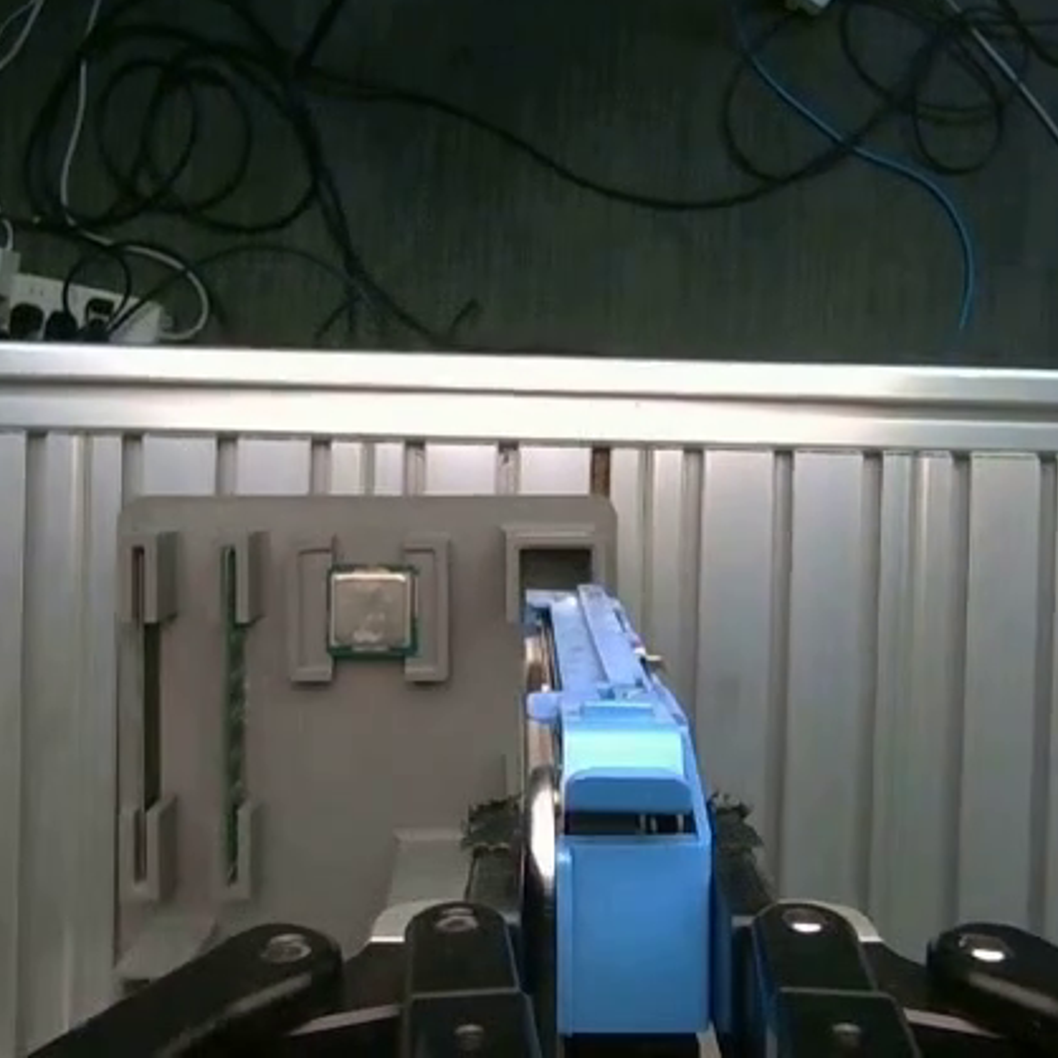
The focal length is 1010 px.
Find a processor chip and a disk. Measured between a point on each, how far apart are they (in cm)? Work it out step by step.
Processor chip: at (373, 611), depth ≈ 40.6 cm
Disk: at (542, 839), depth ≈ 13.6 cm
Difference across the image ≈ 7.2 cm
Depth difference = 40.6 − 13.6 = 27.0 cm
Total distance = √(difference across the image² + depth difference²) = √(7.2² + 27.0²) = 27.9 cm
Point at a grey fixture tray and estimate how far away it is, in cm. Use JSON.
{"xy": [277, 856], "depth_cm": 41.8}
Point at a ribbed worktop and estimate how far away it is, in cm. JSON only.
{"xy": [1013, 679], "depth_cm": 44.0}
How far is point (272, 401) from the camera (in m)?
0.424
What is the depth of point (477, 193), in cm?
125.1
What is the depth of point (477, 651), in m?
0.420
